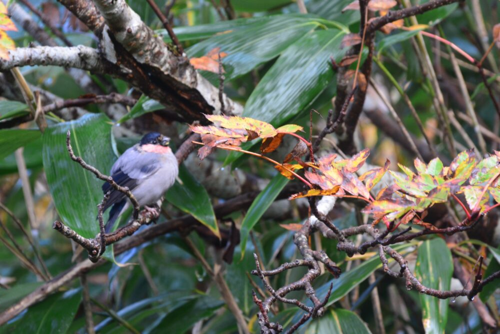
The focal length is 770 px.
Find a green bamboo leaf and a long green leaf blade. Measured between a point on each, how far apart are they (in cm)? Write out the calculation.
Green bamboo leaf: at (255, 43), depth ≈ 111.6 cm
Long green leaf blade: at (72, 176), depth ≈ 103.7 cm
Gap across the image ≈ 31.2 cm
Depth gap = 111.6 - 103.7 = 7.9 cm
Total distance = √(gap across the image² + depth gap²) = √(31.2² + 7.9²) = 32.2 cm
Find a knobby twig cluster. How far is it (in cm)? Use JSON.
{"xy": [102, 236], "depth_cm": 78.9}
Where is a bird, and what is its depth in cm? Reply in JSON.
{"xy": [141, 175], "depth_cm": 114.4}
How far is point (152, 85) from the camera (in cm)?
100.3
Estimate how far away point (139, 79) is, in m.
0.989
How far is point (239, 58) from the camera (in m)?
1.102
